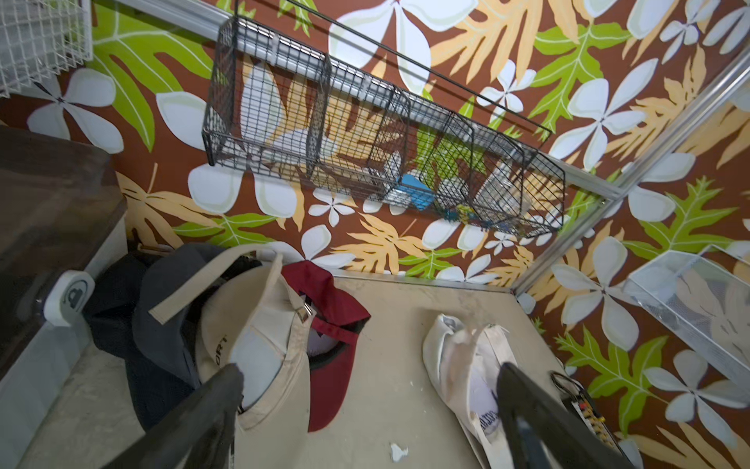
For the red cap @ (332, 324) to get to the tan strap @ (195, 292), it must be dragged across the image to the left.
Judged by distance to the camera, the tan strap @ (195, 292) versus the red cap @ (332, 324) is closer.
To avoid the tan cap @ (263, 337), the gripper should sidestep right.
